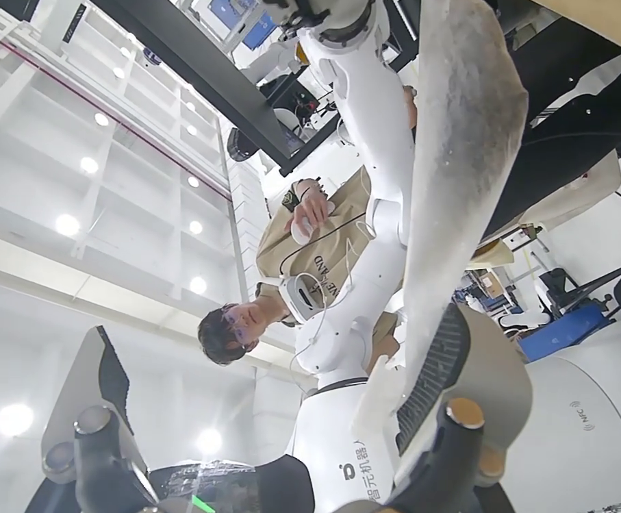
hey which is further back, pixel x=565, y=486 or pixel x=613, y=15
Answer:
Pixel x=565, y=486 is the more distant one.
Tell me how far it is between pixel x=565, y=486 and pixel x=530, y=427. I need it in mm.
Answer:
Looks like 73 mm.
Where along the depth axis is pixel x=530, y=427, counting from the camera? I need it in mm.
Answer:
396 mm, roughly.
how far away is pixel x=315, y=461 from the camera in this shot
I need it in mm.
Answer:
Pixel x=315, y=461 sits about 431 mm away.
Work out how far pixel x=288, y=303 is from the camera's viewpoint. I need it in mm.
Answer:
Close to 946 mm.
